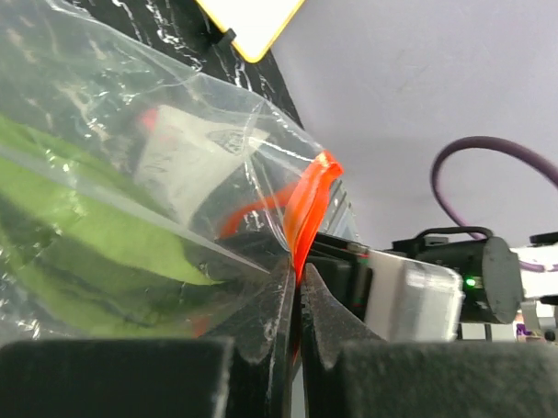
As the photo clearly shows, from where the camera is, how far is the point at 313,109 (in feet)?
2.50

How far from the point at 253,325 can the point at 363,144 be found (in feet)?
2.35

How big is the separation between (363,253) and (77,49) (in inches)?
12.36

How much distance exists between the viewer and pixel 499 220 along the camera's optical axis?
0.74 metres

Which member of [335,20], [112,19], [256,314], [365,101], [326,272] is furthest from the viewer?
[365,101]

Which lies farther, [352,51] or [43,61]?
[352,51]

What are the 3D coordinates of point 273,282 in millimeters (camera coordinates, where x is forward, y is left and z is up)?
(114, 1, -21)

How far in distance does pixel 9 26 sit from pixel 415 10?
1.765 feet

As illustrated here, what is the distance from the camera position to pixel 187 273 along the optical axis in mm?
236

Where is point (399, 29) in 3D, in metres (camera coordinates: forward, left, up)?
(0.632, -0.195, 0.290)

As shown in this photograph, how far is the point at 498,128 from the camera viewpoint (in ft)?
2.14

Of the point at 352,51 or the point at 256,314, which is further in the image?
the point at 352,51

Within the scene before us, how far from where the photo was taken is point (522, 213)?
713 millimetres

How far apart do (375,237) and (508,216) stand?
0.892 feet

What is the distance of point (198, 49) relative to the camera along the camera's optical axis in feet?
1.70

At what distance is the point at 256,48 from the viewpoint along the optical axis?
1.851 ft

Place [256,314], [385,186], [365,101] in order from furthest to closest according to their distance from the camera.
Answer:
1. [385,186]
2. [365,101]
3. [256,314]

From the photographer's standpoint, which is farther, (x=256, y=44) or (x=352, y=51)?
(x=352, y=51)

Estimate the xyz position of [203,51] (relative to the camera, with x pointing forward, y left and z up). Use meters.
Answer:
(0.528, 0.098, 0.206)

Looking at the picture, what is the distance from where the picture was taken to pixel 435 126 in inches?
27.22

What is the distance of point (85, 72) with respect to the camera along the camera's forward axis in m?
0.36

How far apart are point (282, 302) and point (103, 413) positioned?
0.224ft

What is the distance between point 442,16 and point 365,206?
1.258 ft
